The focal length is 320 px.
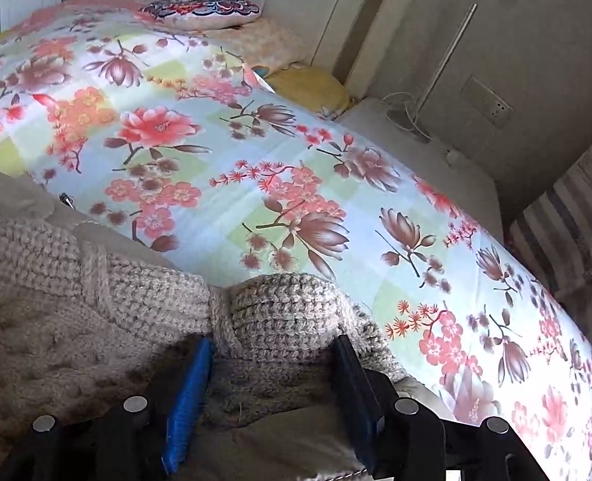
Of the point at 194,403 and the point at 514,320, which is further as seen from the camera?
the point at 514,320

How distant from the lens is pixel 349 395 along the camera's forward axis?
89mm

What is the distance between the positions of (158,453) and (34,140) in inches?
11.45

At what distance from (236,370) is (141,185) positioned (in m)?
0.181

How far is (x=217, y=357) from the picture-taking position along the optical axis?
0.111 meters

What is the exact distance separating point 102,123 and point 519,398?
48.6 cm

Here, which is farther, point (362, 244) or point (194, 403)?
point (362, 244)

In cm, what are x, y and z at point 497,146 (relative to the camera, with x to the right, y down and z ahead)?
(66.3, -32.0, 85.5)

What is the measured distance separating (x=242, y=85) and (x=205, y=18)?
0.497 m

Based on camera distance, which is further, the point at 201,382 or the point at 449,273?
the point at 449,273

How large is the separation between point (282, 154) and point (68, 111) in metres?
0.223

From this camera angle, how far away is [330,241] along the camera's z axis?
25.5cm

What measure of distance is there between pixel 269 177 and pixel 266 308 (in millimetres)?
185

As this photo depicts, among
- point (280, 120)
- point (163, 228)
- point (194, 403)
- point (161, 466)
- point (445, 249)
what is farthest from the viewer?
point (280, 120)

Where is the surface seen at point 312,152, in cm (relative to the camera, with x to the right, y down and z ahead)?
(1.9, -9.2, 32.5)

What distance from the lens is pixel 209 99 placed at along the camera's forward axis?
337 millimetres

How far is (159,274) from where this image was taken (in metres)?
0.110

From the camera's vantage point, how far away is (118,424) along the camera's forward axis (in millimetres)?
59

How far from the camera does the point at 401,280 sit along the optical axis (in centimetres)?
25.5

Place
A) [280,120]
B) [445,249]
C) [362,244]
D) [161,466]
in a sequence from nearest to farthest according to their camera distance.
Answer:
[161,466]
[362,244]
[445,249]
[280,120]

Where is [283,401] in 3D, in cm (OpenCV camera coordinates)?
(-0.4, 5.7, 10.3)

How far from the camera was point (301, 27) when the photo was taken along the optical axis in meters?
0.878

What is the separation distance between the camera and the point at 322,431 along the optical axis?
89 millimetres
